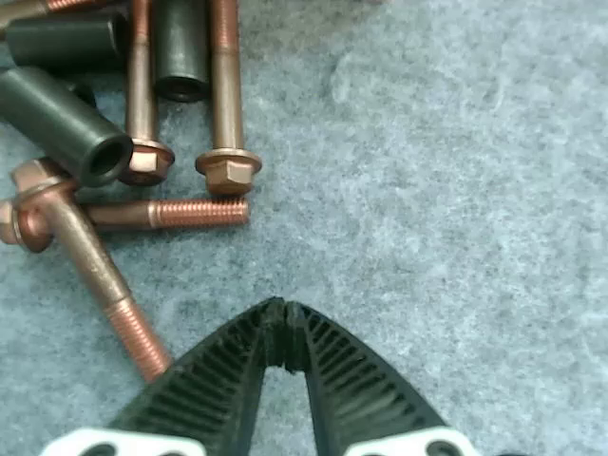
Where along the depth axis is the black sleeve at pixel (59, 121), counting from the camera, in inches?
Roughly 4 inches.
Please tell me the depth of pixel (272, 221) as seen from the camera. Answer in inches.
6 inches from the camera.
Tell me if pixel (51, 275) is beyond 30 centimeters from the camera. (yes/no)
no
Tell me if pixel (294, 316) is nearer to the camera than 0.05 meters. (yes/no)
no
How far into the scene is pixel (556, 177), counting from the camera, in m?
Pixel (556, 177) sits about 0.14 meters away.
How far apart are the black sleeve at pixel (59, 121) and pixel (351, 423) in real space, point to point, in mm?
roughly 104 millimeters
